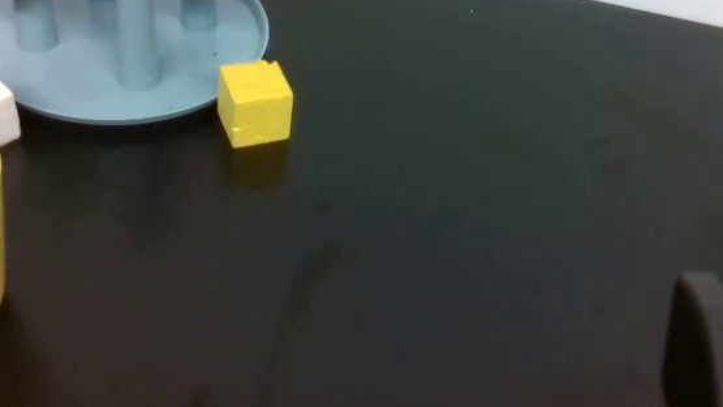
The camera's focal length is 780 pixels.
Q1. Before I pick it up, is the yellow block wider than 1 inch?
A1. Yes.

